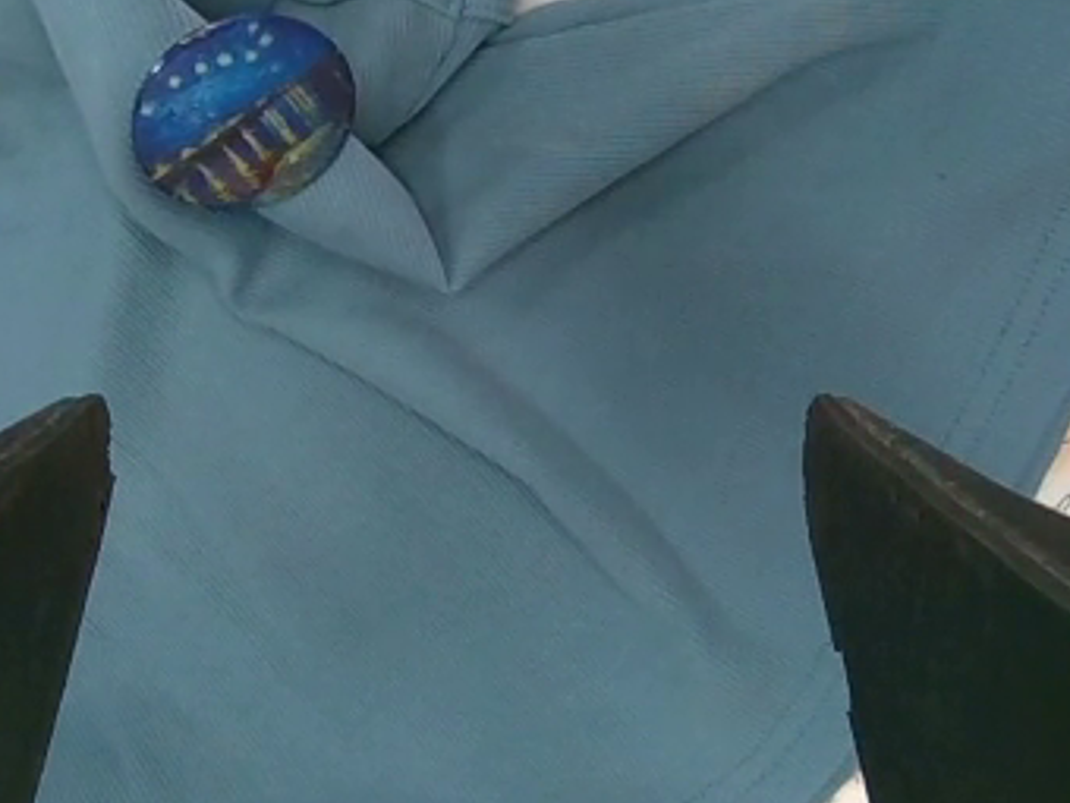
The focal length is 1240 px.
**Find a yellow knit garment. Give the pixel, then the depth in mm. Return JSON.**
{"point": null, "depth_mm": null}

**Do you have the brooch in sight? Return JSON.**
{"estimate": true}

